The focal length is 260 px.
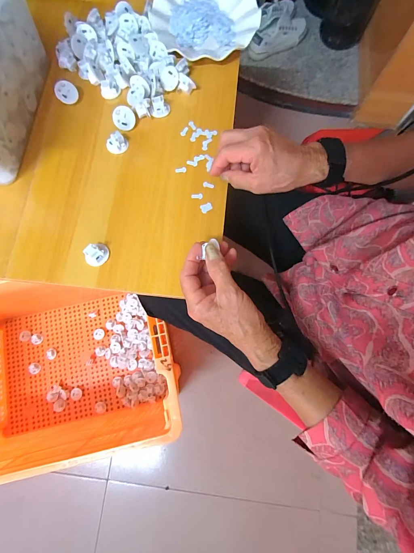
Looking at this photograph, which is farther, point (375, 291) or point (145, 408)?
point (145, 408)

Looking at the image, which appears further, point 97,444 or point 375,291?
point 97,444

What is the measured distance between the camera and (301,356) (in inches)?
12.10

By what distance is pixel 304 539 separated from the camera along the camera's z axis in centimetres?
73.9

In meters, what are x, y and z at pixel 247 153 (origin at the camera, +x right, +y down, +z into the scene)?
(0.049, -0.149, 0.321)

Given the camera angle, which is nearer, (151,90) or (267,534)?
(151,90)

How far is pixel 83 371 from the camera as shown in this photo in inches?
31.69

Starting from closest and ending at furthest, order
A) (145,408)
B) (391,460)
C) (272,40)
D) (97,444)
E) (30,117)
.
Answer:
(391,460) → (30,117) → (97,444) → (145,408) → (272,40)

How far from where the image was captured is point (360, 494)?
27.1cm

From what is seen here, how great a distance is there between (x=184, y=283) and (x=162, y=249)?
8.5cm

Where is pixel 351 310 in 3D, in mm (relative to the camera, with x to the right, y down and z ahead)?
(164, 38, 301)

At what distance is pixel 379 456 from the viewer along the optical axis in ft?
0.84

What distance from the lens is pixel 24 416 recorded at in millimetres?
780

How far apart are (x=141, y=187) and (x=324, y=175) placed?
0.845 feet

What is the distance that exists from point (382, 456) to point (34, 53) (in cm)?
69.5

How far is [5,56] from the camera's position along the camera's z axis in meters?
0.35

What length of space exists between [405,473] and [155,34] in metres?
0.67

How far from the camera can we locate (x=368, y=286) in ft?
0.99

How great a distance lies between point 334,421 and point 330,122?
1.13m

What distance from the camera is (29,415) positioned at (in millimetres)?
781

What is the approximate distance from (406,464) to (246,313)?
203 mm

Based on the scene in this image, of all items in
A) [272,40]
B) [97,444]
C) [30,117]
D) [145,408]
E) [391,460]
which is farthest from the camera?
[272,40]

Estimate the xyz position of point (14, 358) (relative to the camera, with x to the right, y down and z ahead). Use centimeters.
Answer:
(-59.9, 25.5, 82.3)
